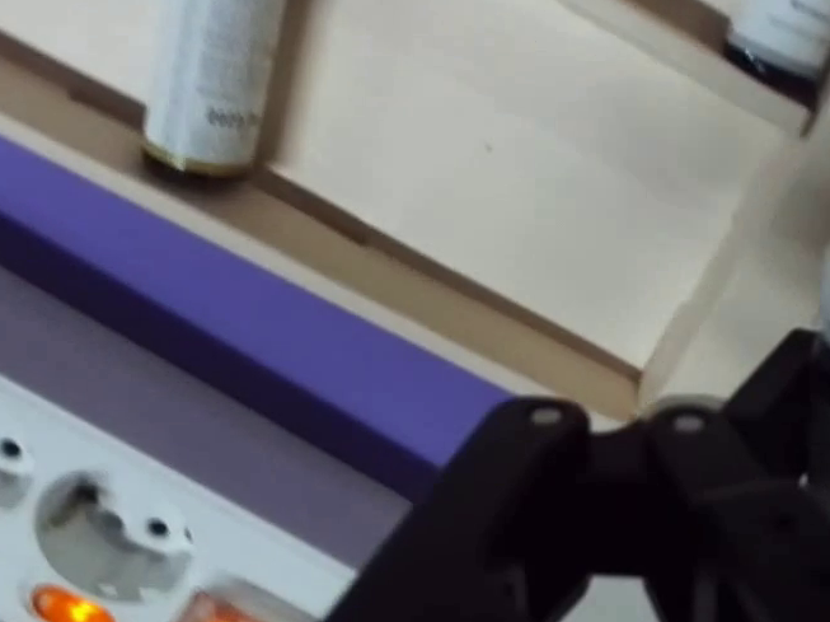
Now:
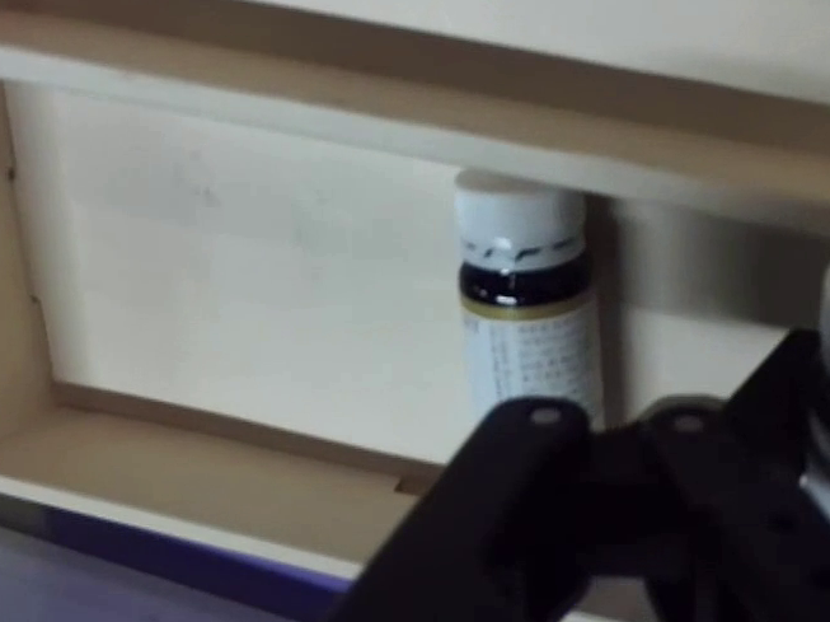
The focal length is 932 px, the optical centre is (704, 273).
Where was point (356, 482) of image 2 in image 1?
[29, 74]
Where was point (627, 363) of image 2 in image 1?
[302, 37]
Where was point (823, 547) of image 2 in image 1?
on the gripper
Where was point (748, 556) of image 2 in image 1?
on the gripper
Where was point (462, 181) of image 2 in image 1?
out of view
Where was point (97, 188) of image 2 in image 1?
out of view
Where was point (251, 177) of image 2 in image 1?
out of view
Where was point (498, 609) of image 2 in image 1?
on the gripper
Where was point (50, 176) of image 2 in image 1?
out of view
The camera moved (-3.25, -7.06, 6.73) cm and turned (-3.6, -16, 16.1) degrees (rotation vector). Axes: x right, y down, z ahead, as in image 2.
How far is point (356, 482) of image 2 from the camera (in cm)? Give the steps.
Match in image 1: (29, 74)
Lens distortion: small
With the camera's turn undone = (29, 74) rotated by (3.6, 16, -16.1) degrees = (329, 182)
Parallax in y = 182 - 482 = -300 px
Pixels from centre = 182 - 273 = -91 px
Depth = (focal length * move down - pixels from centre * move ahead) / parallax = (932 * (-7.06) - (-91) * 6.73) / (-300) = (-6579.92 - (-612.43)) / (-300) = -5967.49 / (-300) = 19.9 cm
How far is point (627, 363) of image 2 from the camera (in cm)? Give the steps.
Match in image 1: (302, 37)
Lens distortion: small
With the camera's turn undone = (302, 37) rotated by (3.6, 16, -16.1) degrees = (525, 75)
Parallax in y = 75 - 363 = -288 px
Pixels from centre = 75 - 273 = -198 px
Depth = (focal length * move down - pixels from centre * move ahead) / parallax = (932 * (-7.06) - (-198) * 6.73) / (-288) = (-6579.92 - (-1332.54)) / (-288) = -5247.38 / (-288) = 18.2 cm
